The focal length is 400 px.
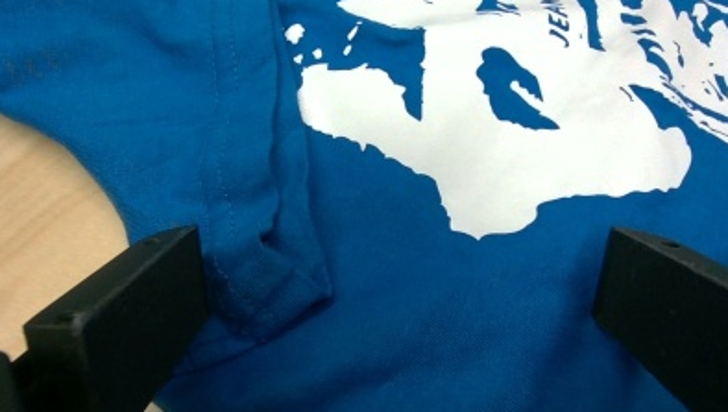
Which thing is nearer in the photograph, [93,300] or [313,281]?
[93,300]

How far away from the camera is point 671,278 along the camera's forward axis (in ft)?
0.23

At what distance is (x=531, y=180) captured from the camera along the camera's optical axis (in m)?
0.10

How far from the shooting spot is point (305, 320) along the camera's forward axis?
86 mm

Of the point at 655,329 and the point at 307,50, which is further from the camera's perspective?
the point at 307,50

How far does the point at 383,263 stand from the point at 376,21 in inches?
3.01

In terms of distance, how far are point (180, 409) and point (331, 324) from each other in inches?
1.34

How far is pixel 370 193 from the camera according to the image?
9.9 centimetres

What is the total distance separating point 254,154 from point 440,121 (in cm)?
4.8

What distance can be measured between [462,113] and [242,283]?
7.0 cm

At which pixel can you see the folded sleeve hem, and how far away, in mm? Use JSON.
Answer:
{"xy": [261, 276], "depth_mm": 86}

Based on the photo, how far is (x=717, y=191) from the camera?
0.10 metres

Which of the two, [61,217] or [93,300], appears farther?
[61,217]

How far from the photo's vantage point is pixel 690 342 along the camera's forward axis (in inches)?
2.64

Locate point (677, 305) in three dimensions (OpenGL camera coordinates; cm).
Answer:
(5.5, -1.7, -6.9)

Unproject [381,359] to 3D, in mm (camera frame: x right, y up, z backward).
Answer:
(4, -32, -82)

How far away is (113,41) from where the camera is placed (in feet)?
0.38

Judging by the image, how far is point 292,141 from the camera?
0.335ft
